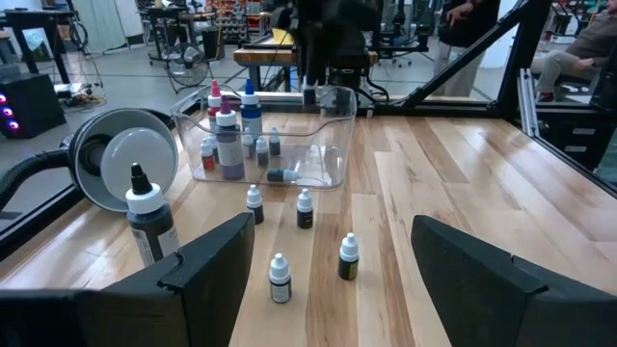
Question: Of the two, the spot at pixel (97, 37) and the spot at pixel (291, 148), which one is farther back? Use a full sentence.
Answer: For the spot at pixel (97, 37) versus the spot at pixel (291, 148), the deeper object is the spot at pixel (97, 37).

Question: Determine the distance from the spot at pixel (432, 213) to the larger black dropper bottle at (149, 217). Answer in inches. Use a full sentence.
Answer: As the crow flies, the spot at pixel (432, 213) to the larger black dropper bottle at (149, 217) is 12.5 inches.

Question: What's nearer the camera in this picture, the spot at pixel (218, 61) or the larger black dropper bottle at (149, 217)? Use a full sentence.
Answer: Comparing how far the spot at pixel (218, 61) and the larger black dropper bottle at (149, 217) are from the camera, the nearer is the larger black dropper bottle at (149, 217).

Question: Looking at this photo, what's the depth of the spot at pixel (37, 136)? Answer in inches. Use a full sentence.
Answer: The photo places the spot at pixel (37, 136) at a depth of 126.4 inches.

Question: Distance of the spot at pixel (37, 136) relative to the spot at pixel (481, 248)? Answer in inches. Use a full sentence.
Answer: The actual distance between the spot at pixel (481, 248) and the spot at pixel (37, 136) is close to 168.8 inches.

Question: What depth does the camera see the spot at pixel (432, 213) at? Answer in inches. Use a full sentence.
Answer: From the viewpoint of this photo, the spot at pixel (432, 213) is 15.5 inches away.

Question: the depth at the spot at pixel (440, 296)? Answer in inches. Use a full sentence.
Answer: The spot at pixel (440, 296) is at a depth of 3.5 inches.

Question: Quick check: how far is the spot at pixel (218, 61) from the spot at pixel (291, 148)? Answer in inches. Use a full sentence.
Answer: The Euclidean distance from the spot at pixel (218, 61) to the spot at pixel (291, 148) measures 192.9 inches.

